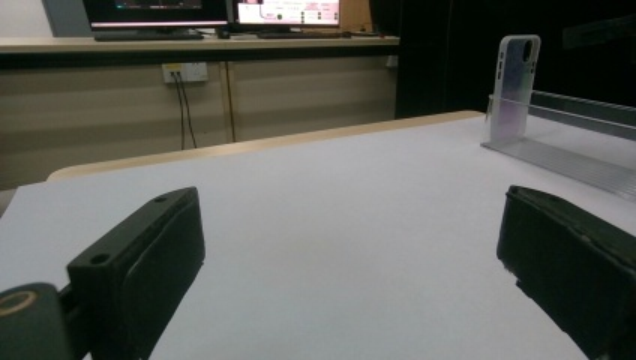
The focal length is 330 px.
| camera depth of the spot at column 257, row 188 | 34.8 centimeters. |
| true distance the spot at column 257, row 188 to the spot at column 551, row 210 | 29.5 centimeters. |
| the spot at column 65, row 86 z distance from camera | 115.1 centimeters. |
| the spot at column 551, row 47 depth value | 101.1 centimeters. |
| nearer of the spot at column 242, row 29 and the spot at column 551, row 210 | The spot at column 551, row 210. |
